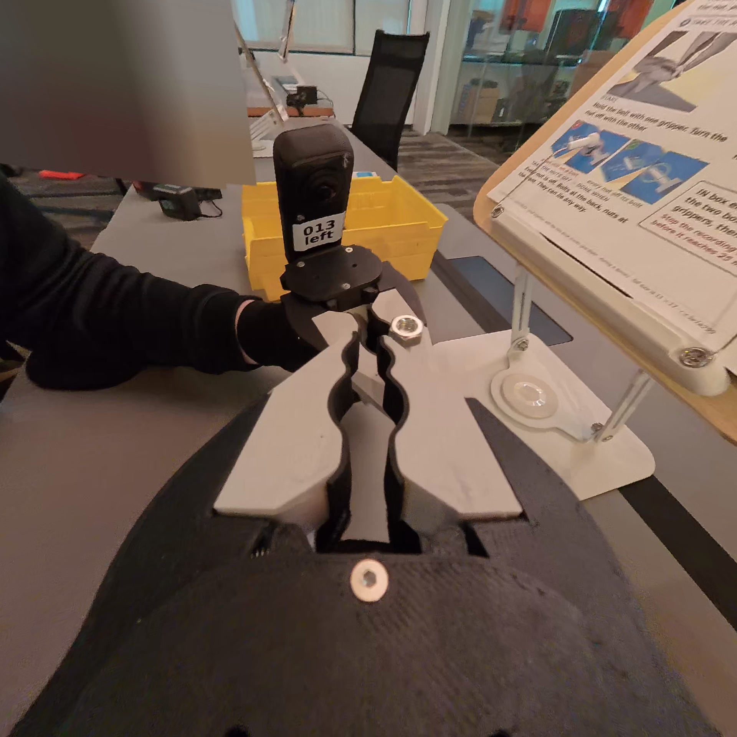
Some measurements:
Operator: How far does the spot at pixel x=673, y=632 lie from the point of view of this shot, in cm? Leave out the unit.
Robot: 22
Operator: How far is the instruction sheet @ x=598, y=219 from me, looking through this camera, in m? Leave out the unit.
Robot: 0.23
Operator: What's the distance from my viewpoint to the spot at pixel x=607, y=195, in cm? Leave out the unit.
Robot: 24
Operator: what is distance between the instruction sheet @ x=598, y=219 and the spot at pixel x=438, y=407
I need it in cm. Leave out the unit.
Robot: 24
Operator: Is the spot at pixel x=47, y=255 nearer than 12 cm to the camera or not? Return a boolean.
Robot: false
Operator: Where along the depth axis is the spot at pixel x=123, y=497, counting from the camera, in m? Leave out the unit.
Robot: 0.27
